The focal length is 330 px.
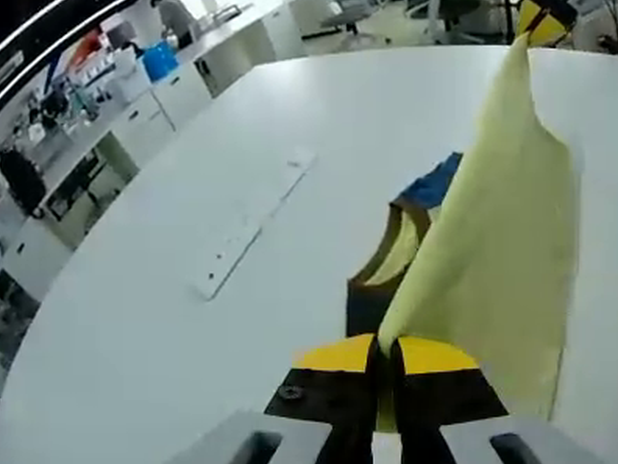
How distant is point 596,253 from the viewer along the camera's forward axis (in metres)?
0.240

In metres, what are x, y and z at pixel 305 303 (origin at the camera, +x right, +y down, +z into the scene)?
(-0.006, 0.081, 0.369)

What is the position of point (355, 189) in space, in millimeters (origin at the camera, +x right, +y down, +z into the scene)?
(64, -59, 456)

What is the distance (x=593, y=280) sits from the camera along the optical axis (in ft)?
0.750

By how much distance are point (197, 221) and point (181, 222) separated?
46mm

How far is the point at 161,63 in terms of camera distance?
214.5 centimetres

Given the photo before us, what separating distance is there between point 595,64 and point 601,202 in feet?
1.332

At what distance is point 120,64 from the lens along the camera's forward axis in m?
1.908

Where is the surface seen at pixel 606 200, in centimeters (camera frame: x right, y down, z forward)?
(33.5, -2.7, 26.4)

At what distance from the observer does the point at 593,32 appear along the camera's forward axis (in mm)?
972

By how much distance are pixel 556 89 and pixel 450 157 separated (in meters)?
0.267

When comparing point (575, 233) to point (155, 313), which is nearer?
point (575, 233)

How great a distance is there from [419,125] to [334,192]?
18.1cm

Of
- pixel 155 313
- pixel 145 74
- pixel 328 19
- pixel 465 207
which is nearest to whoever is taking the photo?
pixel 465 207

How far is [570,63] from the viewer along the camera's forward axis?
0.442 m

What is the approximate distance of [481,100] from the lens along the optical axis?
0.472 meters

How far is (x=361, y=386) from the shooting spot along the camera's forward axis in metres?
0.084

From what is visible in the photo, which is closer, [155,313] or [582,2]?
[582,2]

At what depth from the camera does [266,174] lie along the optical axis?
575mm

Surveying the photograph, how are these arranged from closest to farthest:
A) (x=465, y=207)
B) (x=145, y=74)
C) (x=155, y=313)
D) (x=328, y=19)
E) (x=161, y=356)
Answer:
(x=465, y=207)
(x=161, y=356)
(x=155, y=313)
(x=145, y=74)
(x=328, y=19)

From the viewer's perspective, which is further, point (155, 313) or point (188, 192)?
point (188, 192)

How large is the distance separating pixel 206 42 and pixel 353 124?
2744mm

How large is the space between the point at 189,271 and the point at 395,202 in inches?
12.82
